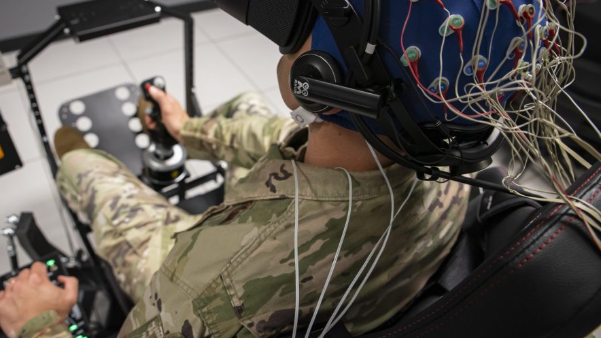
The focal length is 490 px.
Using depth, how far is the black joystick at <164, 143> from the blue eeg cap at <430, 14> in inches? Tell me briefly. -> Close to 29.2 inches.
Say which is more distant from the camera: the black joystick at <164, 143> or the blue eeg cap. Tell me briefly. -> The black joystick, by depth.
